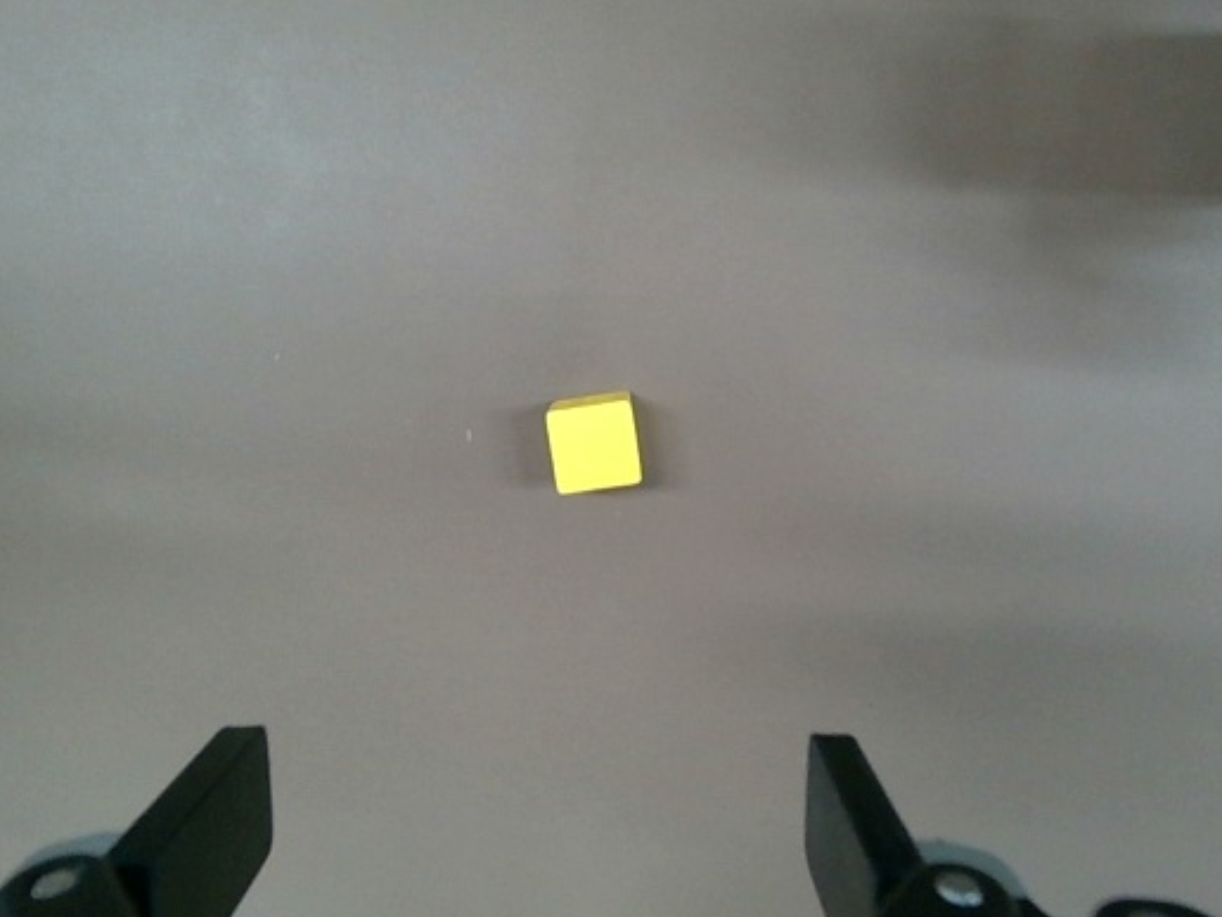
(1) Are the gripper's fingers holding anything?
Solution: No, nothing is between their tips.
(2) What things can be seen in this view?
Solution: A yellow block and two black gripper fingers are visible on and above a plain greyish surface.
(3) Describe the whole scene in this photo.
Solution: A single bright yellow block sits near the middle of a plain grey-brown surface. Two black gripper fingers reach in from the bottom left and bottom right corners. Soft shadows fall across the surface, with the darkest one at the upper right.
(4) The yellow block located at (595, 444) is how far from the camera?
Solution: 52.2 centimeters.
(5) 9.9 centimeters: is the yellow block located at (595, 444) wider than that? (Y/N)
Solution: N.
